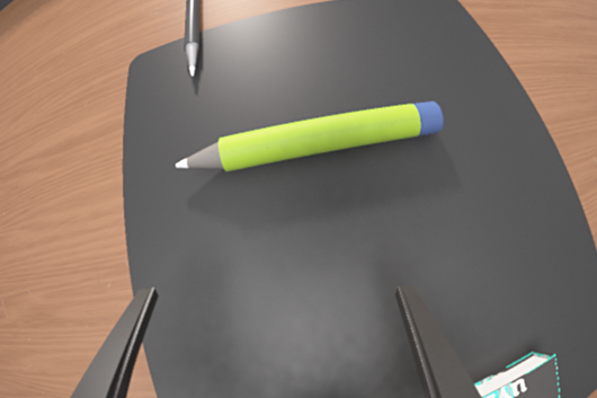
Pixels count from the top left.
1. How far away along the pointing direction is the marker at (318, 136) from the gripper fingertips?
Looks like 7.0 cm.
2. the 3d offset from hand to the marker at (193, 23) in hand frame
Approximately 6.2 cm to the left, 8.1 cm up and 15.5 cm forward.
3. Are the gripper and the marker at (318, 136) aligned to within 1 cm? Reply YES or NO.
NO.
